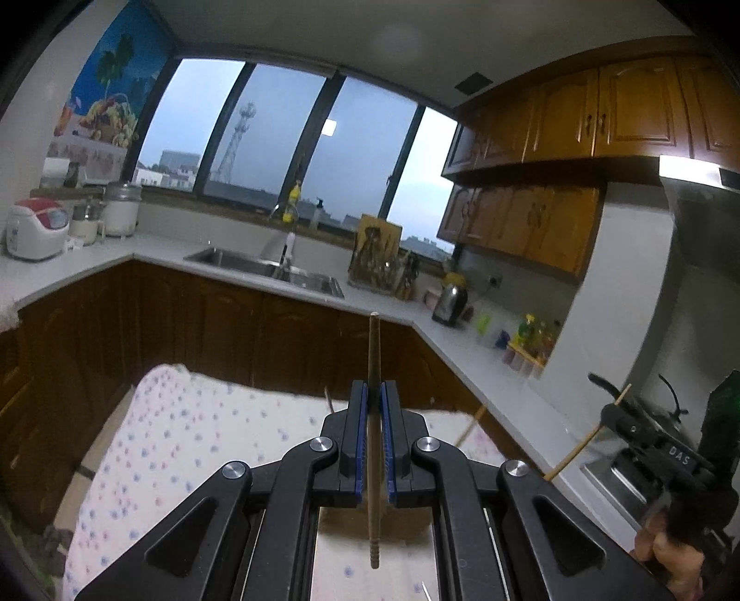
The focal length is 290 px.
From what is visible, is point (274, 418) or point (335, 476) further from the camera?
point (274, 418)

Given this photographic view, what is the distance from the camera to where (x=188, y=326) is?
113.9cm

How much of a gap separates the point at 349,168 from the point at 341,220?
1.255 ft

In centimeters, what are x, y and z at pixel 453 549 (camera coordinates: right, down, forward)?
(1.6, 4.8, 4.2)

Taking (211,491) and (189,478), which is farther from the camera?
(189,478)

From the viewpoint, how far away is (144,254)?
3.284 feet

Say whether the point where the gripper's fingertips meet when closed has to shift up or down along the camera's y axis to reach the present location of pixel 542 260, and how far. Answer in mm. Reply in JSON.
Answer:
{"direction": "up", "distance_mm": 261}

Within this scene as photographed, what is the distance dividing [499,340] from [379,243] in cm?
87.7

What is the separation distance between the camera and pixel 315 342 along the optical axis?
1337mm

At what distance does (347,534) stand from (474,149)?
1.864 meters

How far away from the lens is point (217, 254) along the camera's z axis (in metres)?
1.417

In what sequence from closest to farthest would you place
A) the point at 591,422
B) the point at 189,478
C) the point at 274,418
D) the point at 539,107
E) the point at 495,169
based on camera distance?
the point at 189,478
the point at 274,418
the point at 591,422
the point at 539,107
the point at 495,169

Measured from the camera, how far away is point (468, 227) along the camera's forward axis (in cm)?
160.2

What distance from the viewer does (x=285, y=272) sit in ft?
4.947

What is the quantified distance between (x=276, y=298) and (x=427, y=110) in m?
1.779

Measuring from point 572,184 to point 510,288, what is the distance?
0.792m

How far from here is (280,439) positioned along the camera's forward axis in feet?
1.489

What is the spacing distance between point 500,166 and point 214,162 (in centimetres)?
178.0

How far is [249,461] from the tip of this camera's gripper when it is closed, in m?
0.376

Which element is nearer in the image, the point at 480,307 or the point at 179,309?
the point at 179,309

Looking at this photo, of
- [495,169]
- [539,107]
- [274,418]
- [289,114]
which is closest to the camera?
[274,418]

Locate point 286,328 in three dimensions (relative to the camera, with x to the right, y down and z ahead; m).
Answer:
(-0.406, 0.059, 1.274)

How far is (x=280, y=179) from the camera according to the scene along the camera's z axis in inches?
66.30

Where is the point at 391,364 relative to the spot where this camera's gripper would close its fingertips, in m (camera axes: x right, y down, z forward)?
(0.095, 0.223, 1.359)

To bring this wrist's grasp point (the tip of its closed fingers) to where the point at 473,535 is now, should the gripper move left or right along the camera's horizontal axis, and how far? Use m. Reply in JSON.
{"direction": "right", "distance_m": 0.021}

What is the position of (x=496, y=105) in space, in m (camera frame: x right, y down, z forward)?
(0.747, -1.282, 1.265)

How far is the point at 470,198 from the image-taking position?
5.373 feet
